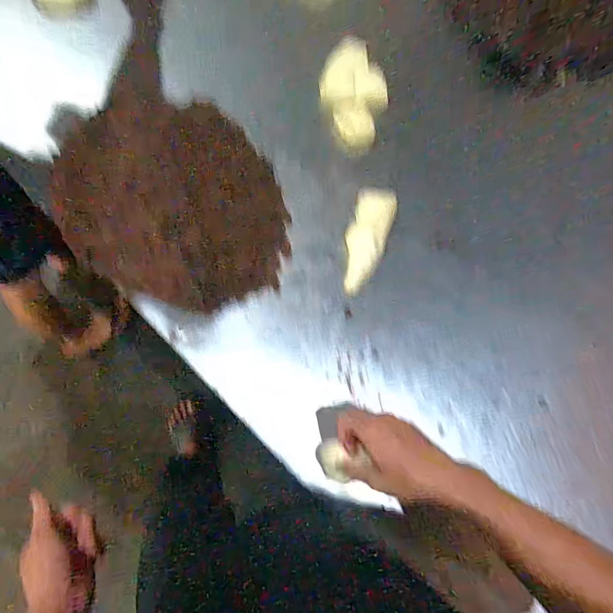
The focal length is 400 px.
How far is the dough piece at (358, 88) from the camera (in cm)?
64.1
